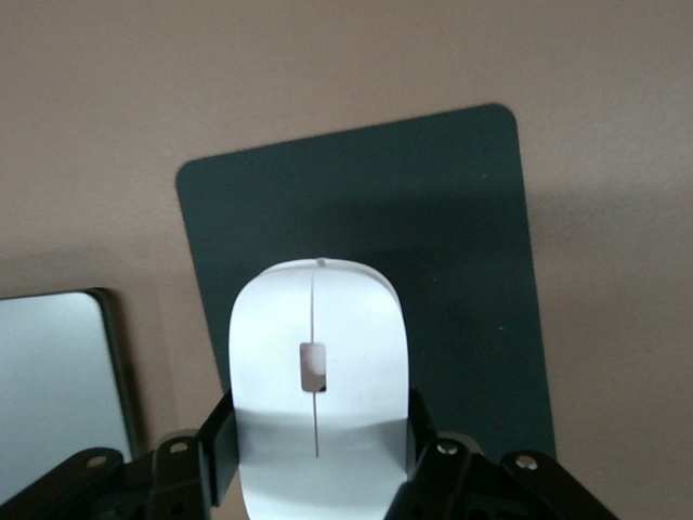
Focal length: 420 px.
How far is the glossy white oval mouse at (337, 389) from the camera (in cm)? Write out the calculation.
Actual size ≈ 5.4 cm
Edges: (232, 389), (407, 389)
Apparent size = 407 - 232 = 175 px
Depth = focal length · actual size / apparent size = 420 · 5.4 / 175 = 13.0 cm
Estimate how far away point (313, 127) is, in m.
0.20
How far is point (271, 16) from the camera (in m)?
0.19
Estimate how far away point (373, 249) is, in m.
0.20
